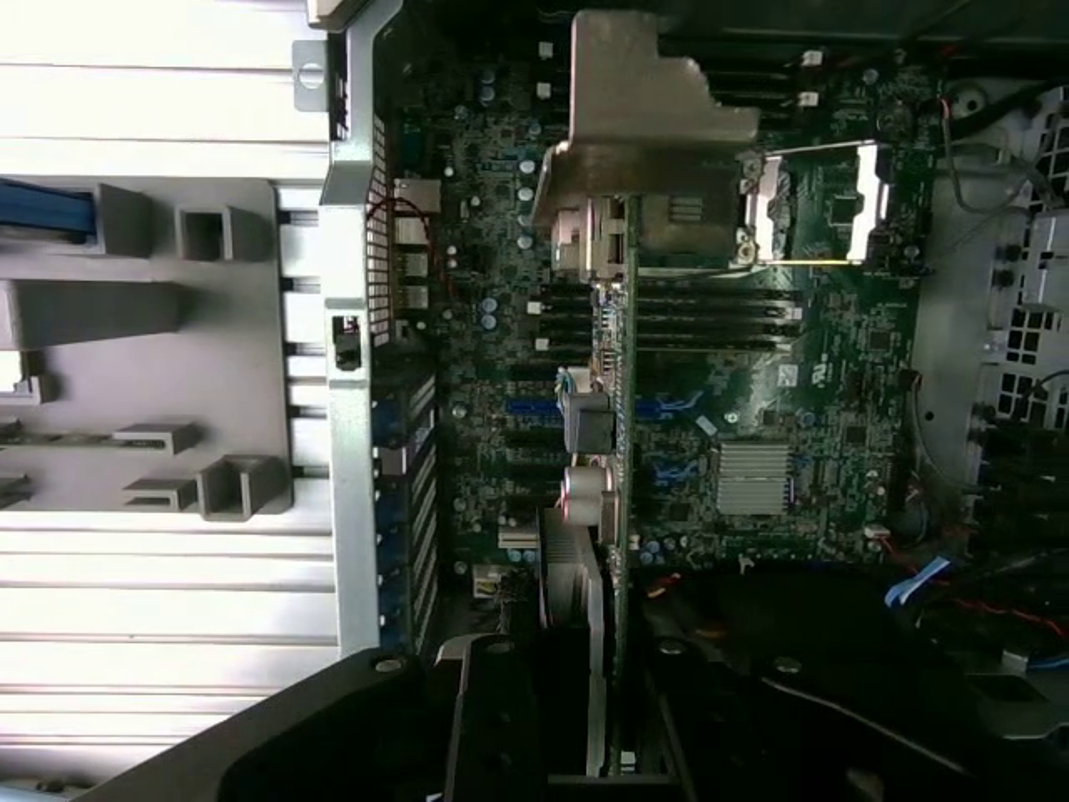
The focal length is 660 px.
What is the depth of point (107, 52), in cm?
37.7
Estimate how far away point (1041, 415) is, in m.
0.372
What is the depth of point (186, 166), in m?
0.389
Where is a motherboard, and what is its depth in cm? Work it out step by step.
Position in the image: (770, 451)
Endpoints: (408, 316), (921, 280)
Span in the image = √((921 − 408)² + (316 − 280)²) = 514 px
Physical span ≈ 30.3 cm
Depth = focal length × physical span / span in the image = 660 × 30.3 / 514 = 38.9 cm
